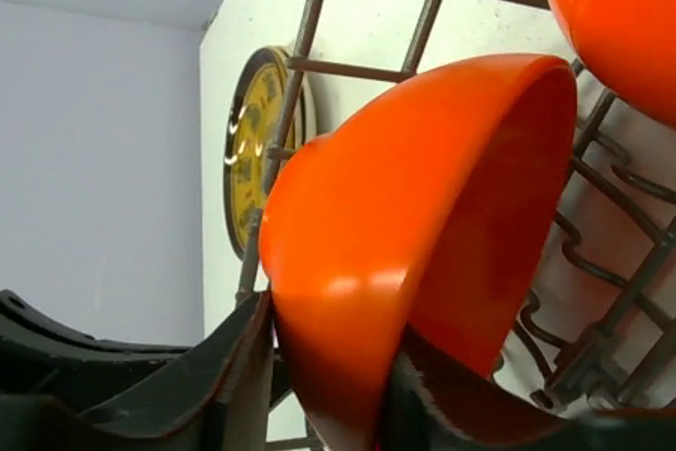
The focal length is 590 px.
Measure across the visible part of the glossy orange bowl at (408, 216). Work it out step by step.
Physical size ≈ 8.2 cm
Edges: (316, 429), (478, 59)
Apparent size = √((478 - 316)² + (429 - 59)²) = 404 px
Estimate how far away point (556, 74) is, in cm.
13.2
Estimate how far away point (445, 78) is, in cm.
11.6
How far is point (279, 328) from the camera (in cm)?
12.4
